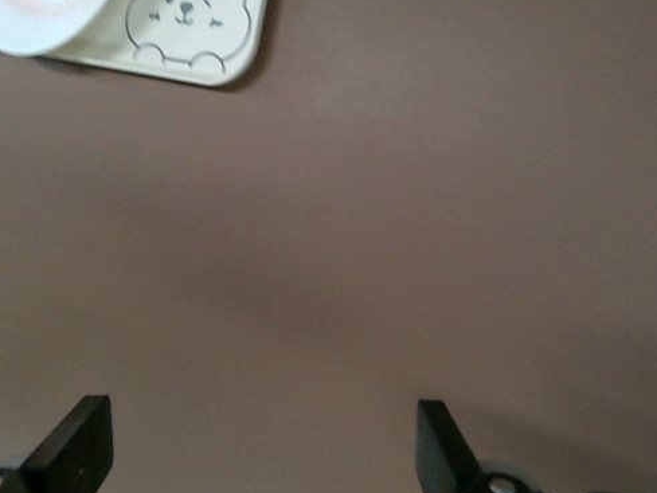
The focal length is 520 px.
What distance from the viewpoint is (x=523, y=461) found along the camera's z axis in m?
0.318

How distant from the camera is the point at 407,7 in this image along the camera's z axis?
31.5cm

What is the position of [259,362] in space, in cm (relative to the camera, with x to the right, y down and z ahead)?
(-5.0, 8.4, 38.1)

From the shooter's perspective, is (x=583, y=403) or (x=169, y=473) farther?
(x=169, y=473)

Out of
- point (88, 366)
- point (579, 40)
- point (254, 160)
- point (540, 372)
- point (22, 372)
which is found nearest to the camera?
point (579, 40)

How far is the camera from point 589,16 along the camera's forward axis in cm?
28.0

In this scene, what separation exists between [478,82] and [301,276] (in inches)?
6.61

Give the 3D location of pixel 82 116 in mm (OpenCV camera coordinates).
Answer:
(-208, -110, 424)

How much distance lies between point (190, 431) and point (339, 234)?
0.205 metres

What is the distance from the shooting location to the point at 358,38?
328 mm

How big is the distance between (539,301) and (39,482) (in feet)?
0.876

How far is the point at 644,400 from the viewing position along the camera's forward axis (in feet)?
0.953

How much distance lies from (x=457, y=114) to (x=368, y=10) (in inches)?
3.50

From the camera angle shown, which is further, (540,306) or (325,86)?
(325,86)

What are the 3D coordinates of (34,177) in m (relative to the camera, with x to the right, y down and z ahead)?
(-0.266, -0.062, 0.453)

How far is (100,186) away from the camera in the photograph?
42.3 centimetres

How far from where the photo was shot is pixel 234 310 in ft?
1.262

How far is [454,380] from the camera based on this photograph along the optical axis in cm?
32.8

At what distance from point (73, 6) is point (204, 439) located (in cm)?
36.9

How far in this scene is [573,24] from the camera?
283 millimetres

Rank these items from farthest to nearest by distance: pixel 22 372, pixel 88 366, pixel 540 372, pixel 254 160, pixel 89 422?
1. pixel 22 372
2. pixel 88 366
3. pixel 254 160
4. pixel 540 372
5. pixel 89 422

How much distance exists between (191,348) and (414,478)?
0.186 metres

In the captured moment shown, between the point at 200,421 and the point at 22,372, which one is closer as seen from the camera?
the point at 200,421
